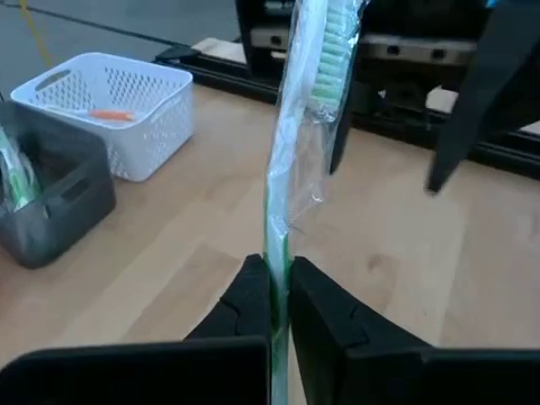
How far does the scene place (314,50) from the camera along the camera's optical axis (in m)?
0.110

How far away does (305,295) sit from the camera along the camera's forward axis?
0.266 feet

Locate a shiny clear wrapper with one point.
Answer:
[302,124]

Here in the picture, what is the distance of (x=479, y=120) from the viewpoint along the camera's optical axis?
0.427 feet

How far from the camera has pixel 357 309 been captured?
7.3cm

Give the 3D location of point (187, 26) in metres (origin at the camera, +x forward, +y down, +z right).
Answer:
(3.138, -1.536, -0.725)

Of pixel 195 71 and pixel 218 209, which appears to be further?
pixel 195 71

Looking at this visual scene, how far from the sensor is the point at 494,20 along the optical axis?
13.9 cm

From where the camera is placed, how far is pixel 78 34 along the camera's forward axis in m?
3.046

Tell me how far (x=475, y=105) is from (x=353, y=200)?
30.0 centimetres

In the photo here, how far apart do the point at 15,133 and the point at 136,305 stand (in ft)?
0.980

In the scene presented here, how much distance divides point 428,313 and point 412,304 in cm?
1.4

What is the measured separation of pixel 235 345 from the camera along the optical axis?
3.5cm

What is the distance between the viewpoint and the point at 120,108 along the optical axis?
55.0 cm

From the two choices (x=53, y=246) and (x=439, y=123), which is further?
(x=439, y=123)

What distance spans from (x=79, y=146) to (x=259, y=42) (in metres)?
0.300

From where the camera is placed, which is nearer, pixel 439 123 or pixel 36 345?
pixel 36 345

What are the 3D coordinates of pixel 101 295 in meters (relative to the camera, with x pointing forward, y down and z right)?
(0.331, 0.087, -0.158)
